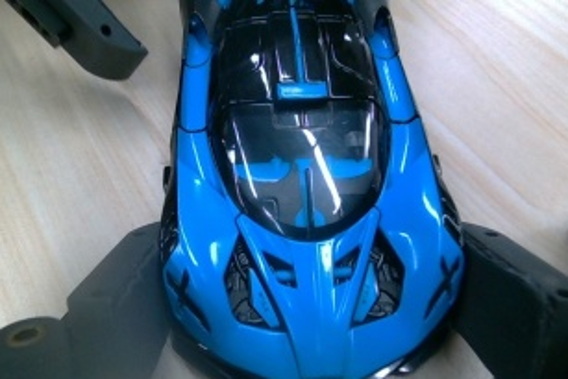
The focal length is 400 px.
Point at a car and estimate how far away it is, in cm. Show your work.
Position in the image: (309, 232)
Edges: (165, 202), (452, 202)
Size in the image = 452 - 165 = 287 px
Actual size ~ 5.9 cm
Depth = focal length * actual size / size in the image = 400 * 5.9 / 287 = 8.2 cm
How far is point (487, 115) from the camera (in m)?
0.134
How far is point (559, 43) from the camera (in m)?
0.150
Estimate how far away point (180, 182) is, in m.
0.082
